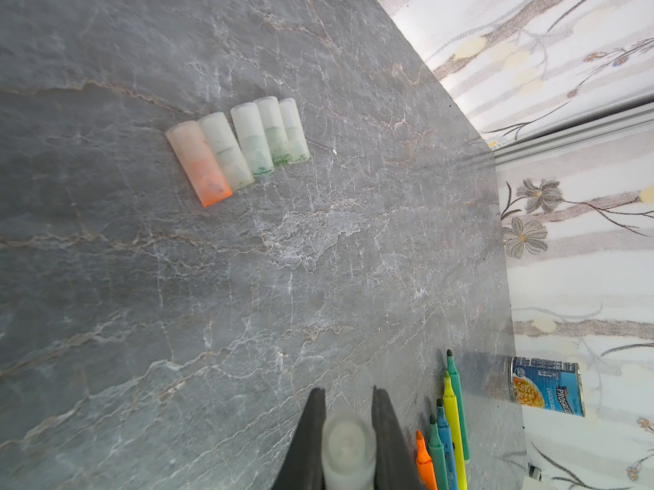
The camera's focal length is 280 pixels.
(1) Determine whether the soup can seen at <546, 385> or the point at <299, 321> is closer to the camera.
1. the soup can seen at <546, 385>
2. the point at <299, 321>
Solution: 2
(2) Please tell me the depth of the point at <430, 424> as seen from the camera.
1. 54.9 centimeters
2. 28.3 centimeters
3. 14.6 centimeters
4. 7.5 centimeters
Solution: 2
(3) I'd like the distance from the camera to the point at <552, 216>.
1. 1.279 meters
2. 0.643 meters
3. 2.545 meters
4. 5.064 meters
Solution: 2
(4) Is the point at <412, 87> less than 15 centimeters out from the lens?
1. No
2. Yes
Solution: 1
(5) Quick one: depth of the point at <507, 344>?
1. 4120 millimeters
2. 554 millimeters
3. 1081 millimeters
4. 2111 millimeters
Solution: 2
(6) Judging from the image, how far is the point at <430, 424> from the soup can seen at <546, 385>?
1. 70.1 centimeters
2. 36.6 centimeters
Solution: 2
